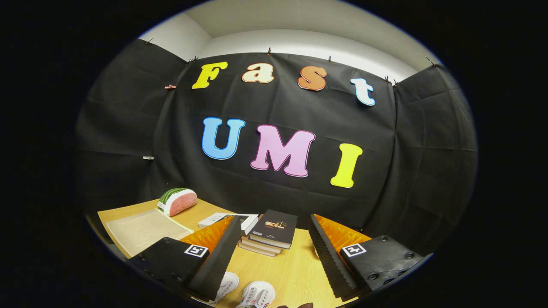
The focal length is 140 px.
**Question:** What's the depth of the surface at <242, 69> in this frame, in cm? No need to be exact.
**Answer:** Looks like 82 centimeters.

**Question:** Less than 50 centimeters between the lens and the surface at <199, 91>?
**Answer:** Nope

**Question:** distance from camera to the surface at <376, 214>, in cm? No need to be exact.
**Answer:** Approximately 77 centimeters.

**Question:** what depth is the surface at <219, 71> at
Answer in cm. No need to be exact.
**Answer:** It's roughly 84 centimeters from the lens.

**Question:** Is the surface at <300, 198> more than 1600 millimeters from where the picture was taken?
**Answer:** Nope

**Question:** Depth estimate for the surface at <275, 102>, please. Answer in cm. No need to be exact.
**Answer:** 81 centimeters, roughly.

